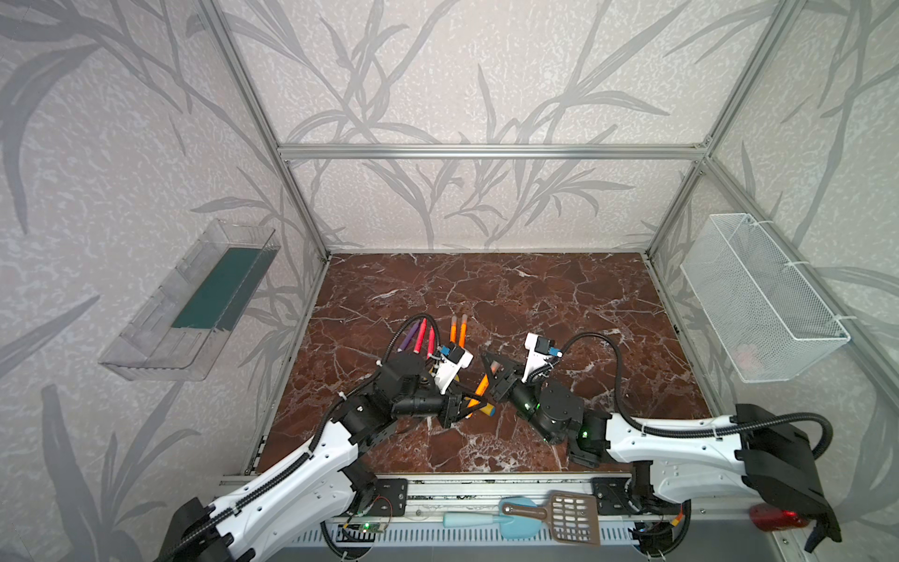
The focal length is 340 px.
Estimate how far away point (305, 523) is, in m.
0.552
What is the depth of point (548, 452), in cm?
81.5
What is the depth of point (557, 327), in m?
1.047
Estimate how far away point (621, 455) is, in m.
0.544
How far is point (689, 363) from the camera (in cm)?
97.9
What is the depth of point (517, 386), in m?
0.637
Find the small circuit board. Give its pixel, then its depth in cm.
(366, 527), 71.8 cm
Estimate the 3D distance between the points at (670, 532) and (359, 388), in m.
0.706
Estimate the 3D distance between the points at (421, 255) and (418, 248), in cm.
4.9
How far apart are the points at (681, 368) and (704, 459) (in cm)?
55.0
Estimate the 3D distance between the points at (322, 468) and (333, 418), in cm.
7.0
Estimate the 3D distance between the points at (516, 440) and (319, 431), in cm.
48.5
